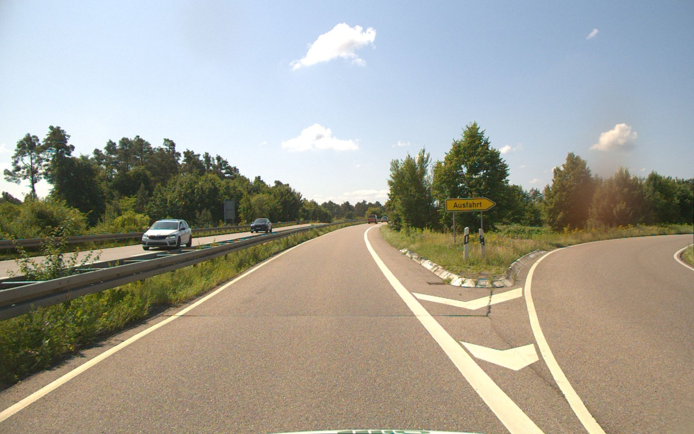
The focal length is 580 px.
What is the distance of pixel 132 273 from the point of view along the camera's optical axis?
9.62 meters

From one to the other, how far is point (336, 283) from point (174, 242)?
18.1m

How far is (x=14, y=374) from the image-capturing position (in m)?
5.60

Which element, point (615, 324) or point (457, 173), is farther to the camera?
point (457, 173)

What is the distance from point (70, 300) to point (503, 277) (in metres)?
9.64

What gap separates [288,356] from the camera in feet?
21.8

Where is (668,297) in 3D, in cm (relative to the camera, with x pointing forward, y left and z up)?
(1192, -645, -163)

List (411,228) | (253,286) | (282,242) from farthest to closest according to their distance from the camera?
(411,228) → (282,242) → (253,286)

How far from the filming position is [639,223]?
4991 cm

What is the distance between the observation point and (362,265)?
63.6 ft

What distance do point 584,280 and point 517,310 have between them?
208 inches

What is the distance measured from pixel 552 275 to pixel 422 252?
6640 mm

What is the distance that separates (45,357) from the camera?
6.05m

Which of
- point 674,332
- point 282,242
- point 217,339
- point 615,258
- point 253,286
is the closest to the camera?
point 217,339

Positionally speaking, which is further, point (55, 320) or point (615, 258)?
point (615, 258)

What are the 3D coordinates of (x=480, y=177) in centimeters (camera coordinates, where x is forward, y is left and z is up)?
(3343, -735, 197)

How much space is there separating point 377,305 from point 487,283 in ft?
12.4

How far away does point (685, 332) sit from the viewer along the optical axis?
26.9ft

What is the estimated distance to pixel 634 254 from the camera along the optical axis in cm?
2520

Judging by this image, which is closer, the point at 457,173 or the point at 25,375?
the point at 25,375

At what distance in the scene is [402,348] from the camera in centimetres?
709

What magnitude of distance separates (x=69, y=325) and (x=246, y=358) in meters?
2.18

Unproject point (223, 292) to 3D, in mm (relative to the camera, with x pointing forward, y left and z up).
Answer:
(12654, 2811, -1641)
